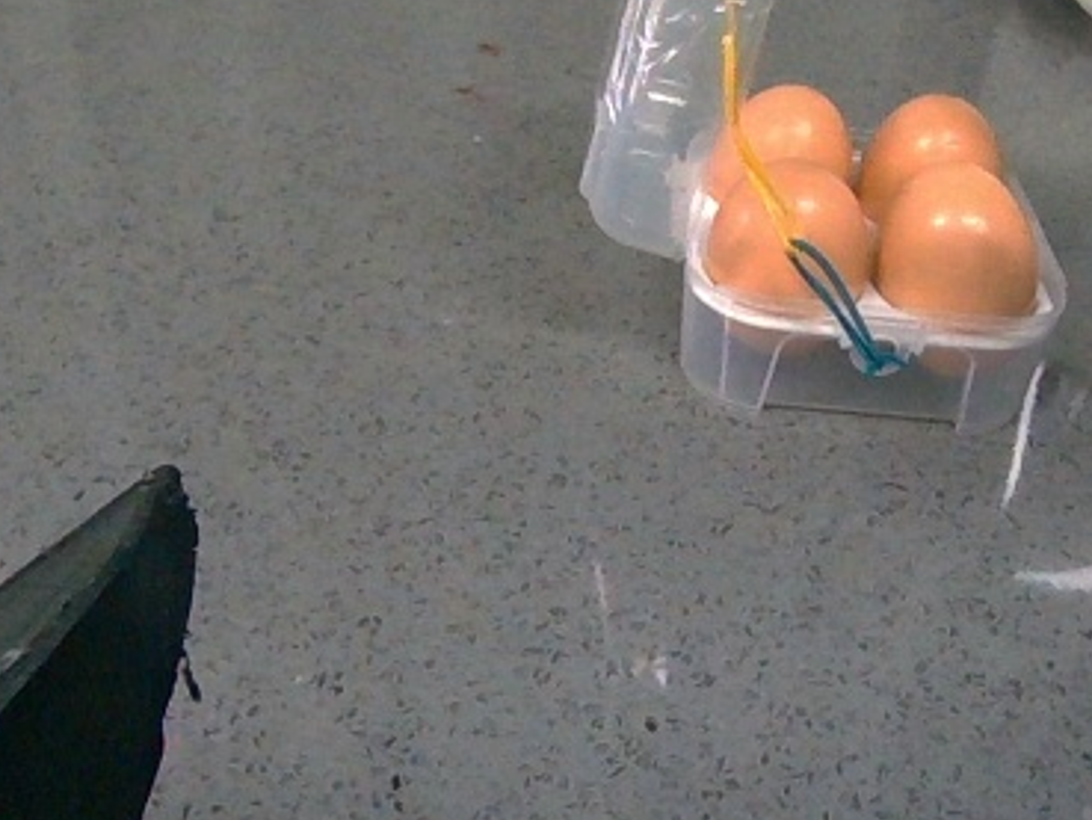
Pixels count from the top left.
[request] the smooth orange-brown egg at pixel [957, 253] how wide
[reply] Around 3.8 cm.
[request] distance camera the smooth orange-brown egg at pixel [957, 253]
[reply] Around 29.4 cm.
